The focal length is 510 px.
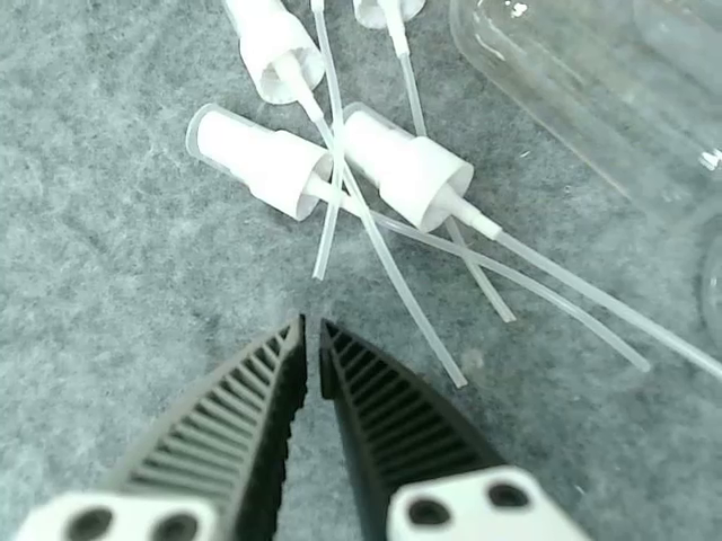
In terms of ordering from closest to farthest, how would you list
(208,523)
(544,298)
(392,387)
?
(208,523) → (392,387) → (544,298)

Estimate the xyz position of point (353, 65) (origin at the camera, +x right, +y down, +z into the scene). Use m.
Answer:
(-0.002, -0.065, 0.159)

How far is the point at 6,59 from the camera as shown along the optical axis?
0.177 metres

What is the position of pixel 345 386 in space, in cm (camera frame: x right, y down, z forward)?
(-0.3, 2.3, 10.7)

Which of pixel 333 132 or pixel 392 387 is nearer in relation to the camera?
pixel 392 387

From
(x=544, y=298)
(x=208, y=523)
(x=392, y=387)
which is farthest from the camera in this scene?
(x=544, y=298)

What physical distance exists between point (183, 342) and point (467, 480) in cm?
9.9

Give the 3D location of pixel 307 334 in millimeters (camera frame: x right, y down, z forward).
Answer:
(-15, 17, 145)

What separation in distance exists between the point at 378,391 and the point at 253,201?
77 mm

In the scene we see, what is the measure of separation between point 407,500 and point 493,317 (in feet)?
0.240

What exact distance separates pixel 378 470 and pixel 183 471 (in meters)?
0.032

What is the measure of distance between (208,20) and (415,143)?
89 millimetres

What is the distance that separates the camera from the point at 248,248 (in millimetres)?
151

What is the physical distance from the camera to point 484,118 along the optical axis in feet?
0.493

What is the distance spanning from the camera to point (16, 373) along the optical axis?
0.154 m

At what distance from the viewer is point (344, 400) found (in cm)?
10.4

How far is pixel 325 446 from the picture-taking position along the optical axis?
139 mm

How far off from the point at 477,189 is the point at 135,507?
0.375 ft

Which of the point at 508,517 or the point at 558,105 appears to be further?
the point at 558,105

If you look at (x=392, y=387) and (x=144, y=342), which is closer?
(x=392, y=387)

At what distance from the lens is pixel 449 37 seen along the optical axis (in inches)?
6.16

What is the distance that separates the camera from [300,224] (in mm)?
151

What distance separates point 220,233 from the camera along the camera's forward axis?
0.503 ft
